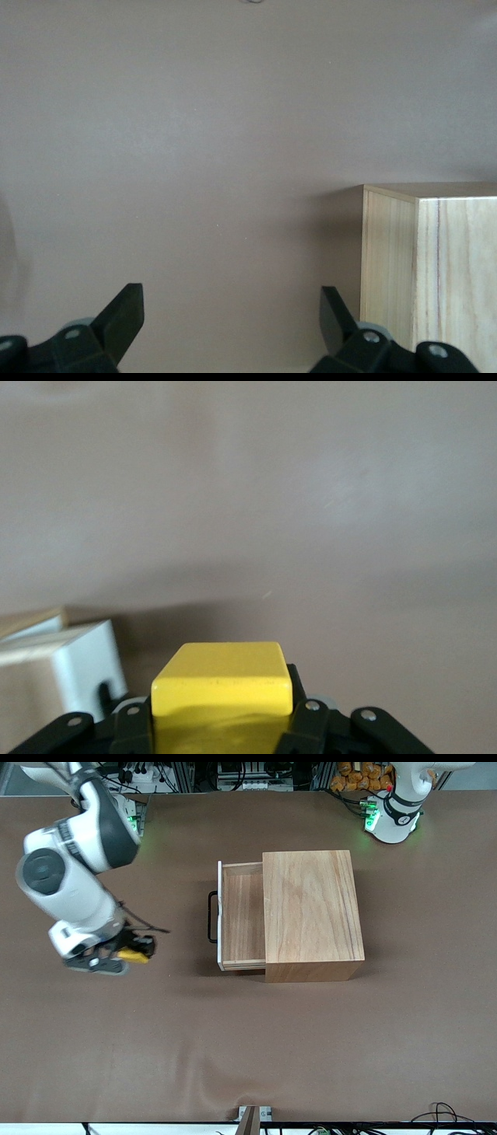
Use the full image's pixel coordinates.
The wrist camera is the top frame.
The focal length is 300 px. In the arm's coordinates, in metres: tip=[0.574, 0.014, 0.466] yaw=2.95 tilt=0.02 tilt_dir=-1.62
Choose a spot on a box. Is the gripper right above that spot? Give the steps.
Box: at (431, 265)
Where the gripper would land: (247, 204)
Gap right in the picture ~ 0.267 m
Gap up in the picture ~ -0.068 m
Picture right, in the arm's axes = (cos(yaw), sin(yaw)) = (cos(2.95), sin(2.95)) = (-0.982, 0.190)
Picture up, in the arm's axes = (-sin(yaw), cos(yaw)) = (-0.190, -0.982)
Move = gap right * picture right + gap up * picture up = 0.267 * (-0.982, 0.190) + (-0.068) * (-0.190, -0.982) = (-0.249, 0.118) m
Goal = tip + move = (0.574, 0.014) + (-0.249, 0.118) = (0.325, 0.132) m
Length of the move = sqrt((-0.249)**2 + 0.118**2) = 0.276 m
Lined up (within 0.02 m)? 0.276 >= 0.02, so no
